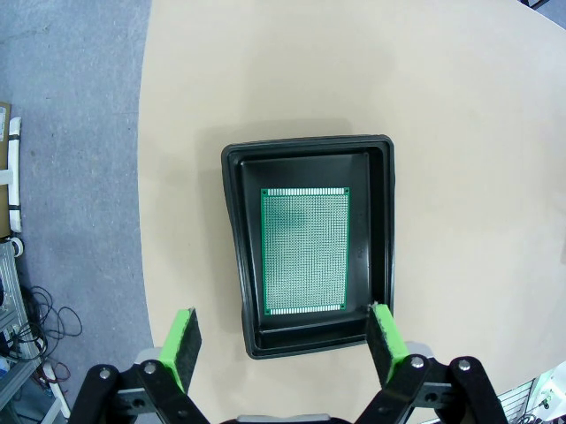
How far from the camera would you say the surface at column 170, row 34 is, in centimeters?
approx. 23.8 cm
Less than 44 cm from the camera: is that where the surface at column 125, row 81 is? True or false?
false
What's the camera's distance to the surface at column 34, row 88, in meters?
approx. 0.960 m
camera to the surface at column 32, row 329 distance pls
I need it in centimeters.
approx. 106.3 cm
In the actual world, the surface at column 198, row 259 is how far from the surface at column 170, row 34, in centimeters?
approx. 20.5 cm
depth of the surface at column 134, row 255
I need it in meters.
approx. 1.138 m
